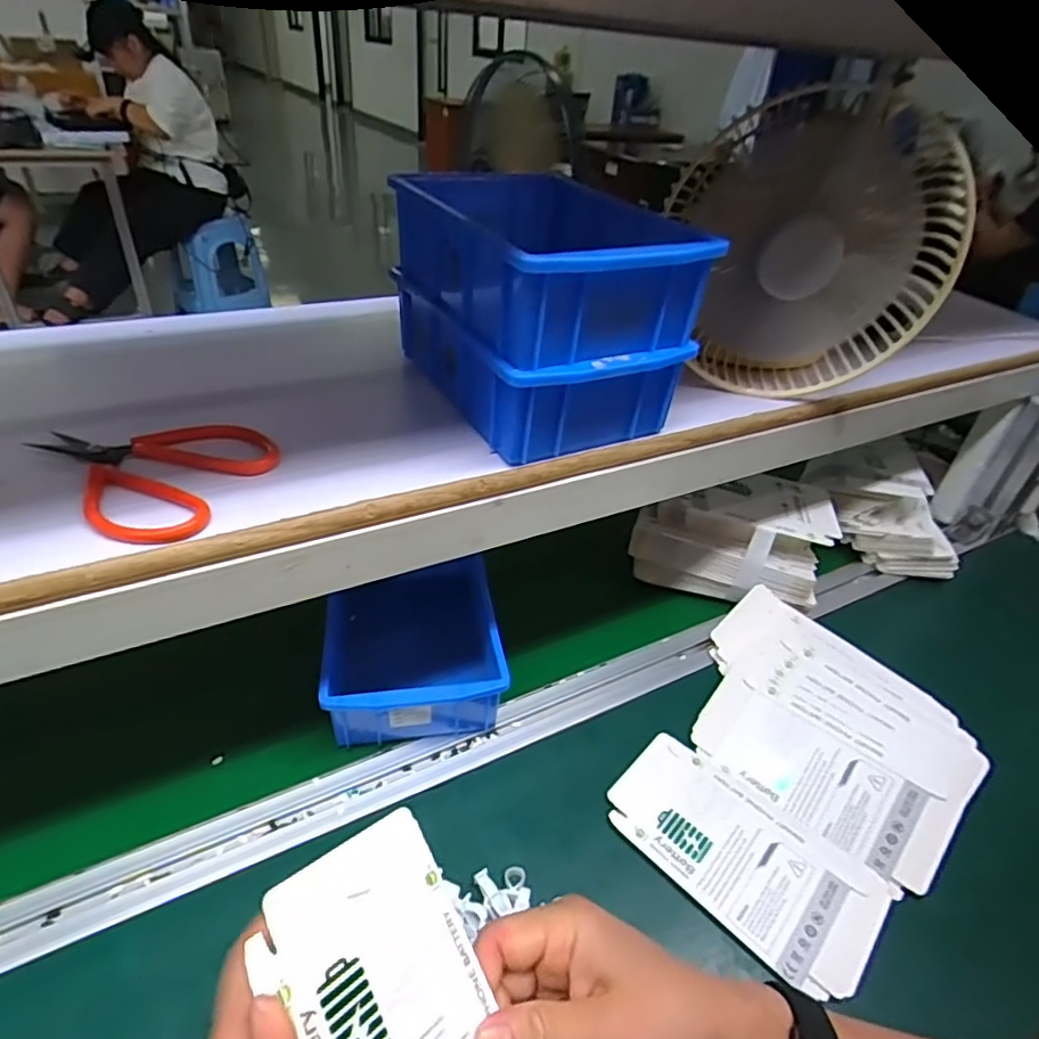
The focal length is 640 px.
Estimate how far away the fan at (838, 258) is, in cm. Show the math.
Opposite edges: (820, 83), (820, 390)
Physical size across the view ~ 22.6 cm
Size in the image = 390 - 83 = 307 px
Distance from the camera = focal length * physical size / size in the image = 640 * 22.6 / 307 = 47.1 cm
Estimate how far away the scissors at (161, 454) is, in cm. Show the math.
Opposite edges: (33, 449), (271, 439)
Physical size across the view ~ 12.6 cm
Size in the image = sqrt((271 - 33)**2 + (449 - 439)**2) = 238 px
Distance from the camera = focal length * physical size / size in the image = 640 * 12.6 / 238 = 33.9 cm
